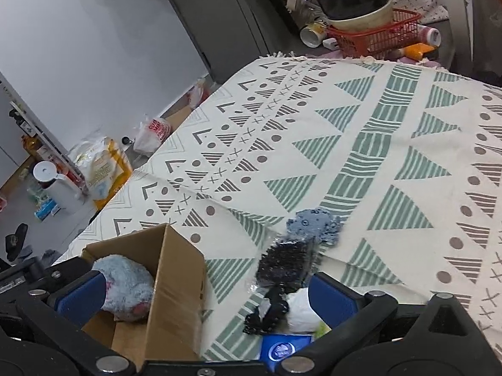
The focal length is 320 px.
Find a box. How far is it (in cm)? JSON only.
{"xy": [175, 290], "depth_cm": 32.2}
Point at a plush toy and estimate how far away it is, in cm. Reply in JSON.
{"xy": [124, 282], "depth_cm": 37.0}
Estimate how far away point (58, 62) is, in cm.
121.3
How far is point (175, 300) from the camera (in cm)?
31.7
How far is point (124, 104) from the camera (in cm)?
148.6
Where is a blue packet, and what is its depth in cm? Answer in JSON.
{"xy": [283, 347], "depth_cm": 27.0}
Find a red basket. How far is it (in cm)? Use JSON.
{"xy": [375, 33], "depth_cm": 49.3}
